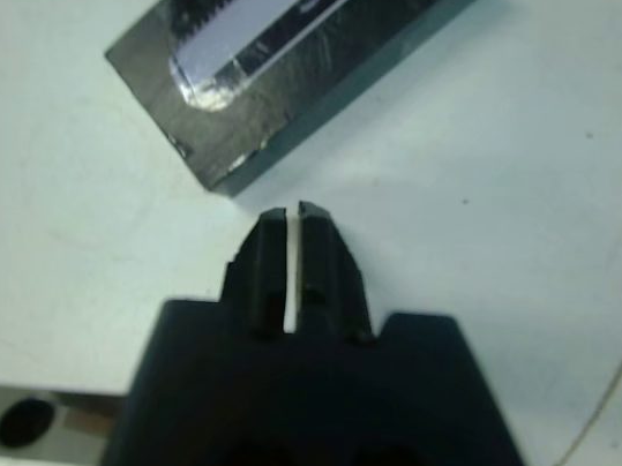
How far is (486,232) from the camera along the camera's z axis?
0.124m

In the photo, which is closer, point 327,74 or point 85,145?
point 327,74

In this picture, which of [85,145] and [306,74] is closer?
[306,74]

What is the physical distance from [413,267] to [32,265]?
0.161 m

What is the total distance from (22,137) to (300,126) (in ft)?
0.411

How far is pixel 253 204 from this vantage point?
0.428 ft

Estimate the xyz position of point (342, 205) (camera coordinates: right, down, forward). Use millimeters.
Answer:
(11, -10, 125)

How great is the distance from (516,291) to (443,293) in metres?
0.024

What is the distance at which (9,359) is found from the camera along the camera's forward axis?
144mm

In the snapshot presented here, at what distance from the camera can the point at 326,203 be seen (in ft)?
0.412

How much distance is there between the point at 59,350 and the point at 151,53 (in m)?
0.131

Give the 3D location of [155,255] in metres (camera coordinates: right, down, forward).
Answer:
(-0.066, 0.009, 0.139)

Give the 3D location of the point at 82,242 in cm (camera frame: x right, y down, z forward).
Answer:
(-9.9, 0.4, 14.1)

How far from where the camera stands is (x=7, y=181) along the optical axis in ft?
0.465

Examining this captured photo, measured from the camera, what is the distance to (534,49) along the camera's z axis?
4.82 inches

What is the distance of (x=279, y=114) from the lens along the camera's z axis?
0.107m

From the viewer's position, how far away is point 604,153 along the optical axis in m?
0.121

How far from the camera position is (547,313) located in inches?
4.79

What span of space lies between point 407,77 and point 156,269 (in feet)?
0.403

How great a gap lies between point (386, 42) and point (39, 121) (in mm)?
144

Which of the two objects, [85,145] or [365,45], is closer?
[365,45]
